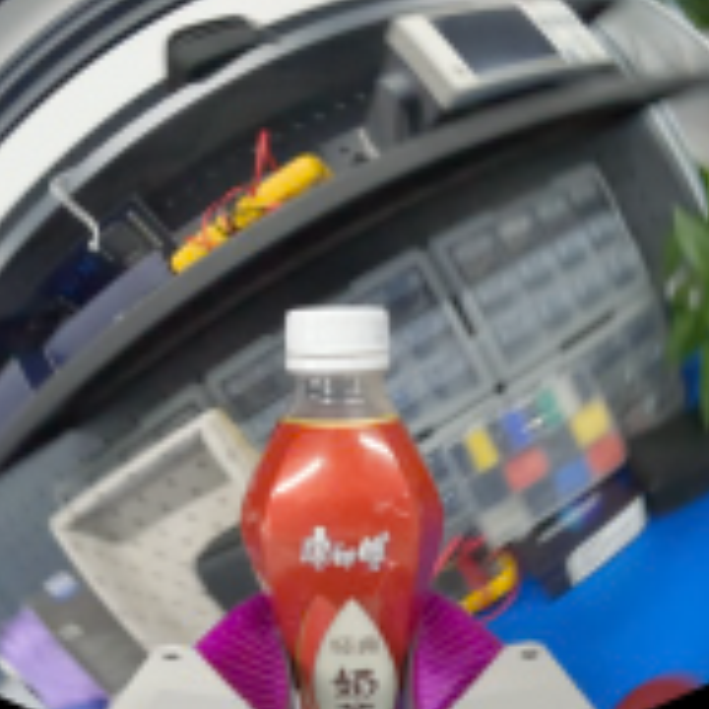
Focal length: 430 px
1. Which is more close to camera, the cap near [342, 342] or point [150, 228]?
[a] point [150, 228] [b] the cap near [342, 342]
b
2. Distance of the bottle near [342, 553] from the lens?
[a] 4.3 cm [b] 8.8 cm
b
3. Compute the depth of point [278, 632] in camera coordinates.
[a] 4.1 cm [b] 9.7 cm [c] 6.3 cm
b
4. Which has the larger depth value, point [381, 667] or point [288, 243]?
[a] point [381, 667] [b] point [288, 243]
b
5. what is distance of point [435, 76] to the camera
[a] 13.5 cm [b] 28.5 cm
b
